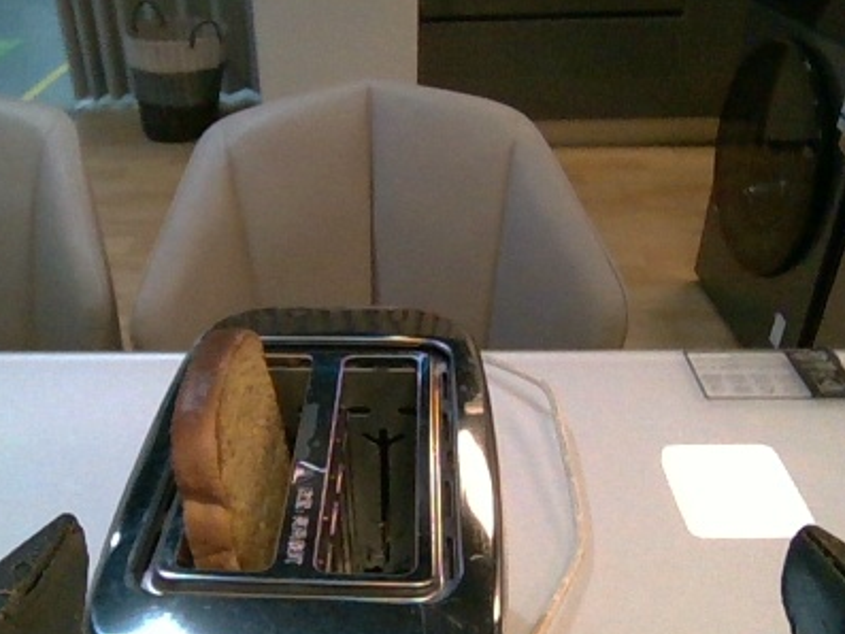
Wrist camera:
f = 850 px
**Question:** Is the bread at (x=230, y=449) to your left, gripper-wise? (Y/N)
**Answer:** Y.

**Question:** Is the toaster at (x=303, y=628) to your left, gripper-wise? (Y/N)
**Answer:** Y.

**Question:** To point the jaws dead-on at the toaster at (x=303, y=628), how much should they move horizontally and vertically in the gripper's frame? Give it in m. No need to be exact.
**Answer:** 0.03 metres left, 0.15 metres down.

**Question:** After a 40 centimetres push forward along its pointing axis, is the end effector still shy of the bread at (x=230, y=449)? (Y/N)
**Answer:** N.

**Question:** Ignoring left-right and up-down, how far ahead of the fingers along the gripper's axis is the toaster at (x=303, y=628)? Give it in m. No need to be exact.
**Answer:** About 0.12 metres.

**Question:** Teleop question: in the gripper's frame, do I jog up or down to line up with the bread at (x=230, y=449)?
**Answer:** Down.

